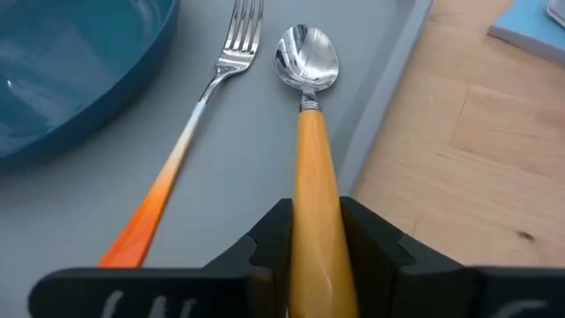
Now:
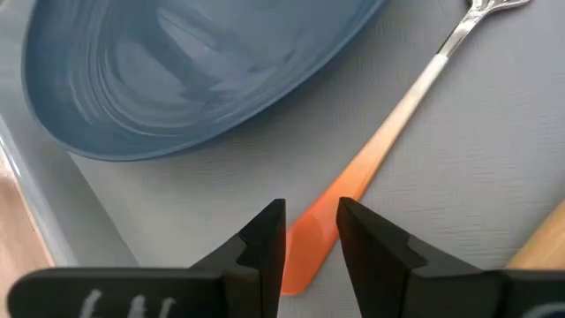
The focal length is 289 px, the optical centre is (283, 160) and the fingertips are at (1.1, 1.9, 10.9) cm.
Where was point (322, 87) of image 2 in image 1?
[114, 121]
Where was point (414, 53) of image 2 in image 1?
[182, 100]
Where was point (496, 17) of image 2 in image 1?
[231, 79]
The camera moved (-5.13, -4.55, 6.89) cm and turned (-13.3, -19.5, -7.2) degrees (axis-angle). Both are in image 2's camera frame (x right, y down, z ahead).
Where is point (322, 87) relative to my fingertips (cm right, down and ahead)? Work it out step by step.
In image 1: (114, 121)
Lens distortion: small
Without the rotation = (114, 121) rotated by (13.3, 19.5, 7.2) degrees = (231, 44)
Disparity in x = 231 − 322 = -91 px
Pixels from centre = 231 − 283 = -52 px
Depth = (focal length × move right − pixels from centre × move ahead) ÷ disparity = (289 × (-5.13) − (-52) × 6.89) ÷ (-91) = (-1482.57 − (-358.28)) ÷ (-91) = -1124.29 ÷ (-91) = 12.4 cm
Right of the camera = (x − centre x) × depth ÷ focal length = (322 − 283) × 12.4 ÷ 289 = 1.7 cm
Down from the camera = (y − centre y) × depth ÷ focal length = (87 − 160) × 12.4 ÷ 289 = -3.1 cm
Offset = (right, down, depth) − fingertips = (1.7, -3.1, 12.4) − (1.1, 1.9, 10.9) = (0.6, -5.0, 1.5) cm
Between the fingers? no
